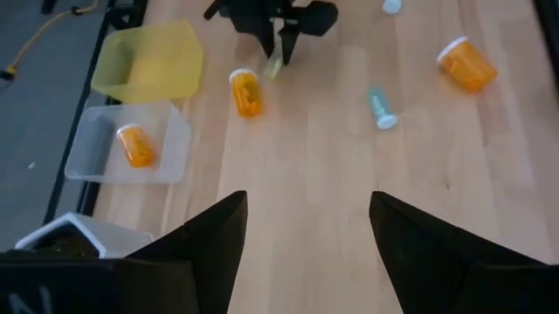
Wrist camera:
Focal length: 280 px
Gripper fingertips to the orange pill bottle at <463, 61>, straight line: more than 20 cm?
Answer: yes
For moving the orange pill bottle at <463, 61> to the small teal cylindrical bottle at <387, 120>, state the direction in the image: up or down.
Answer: down
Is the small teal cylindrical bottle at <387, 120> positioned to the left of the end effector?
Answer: no
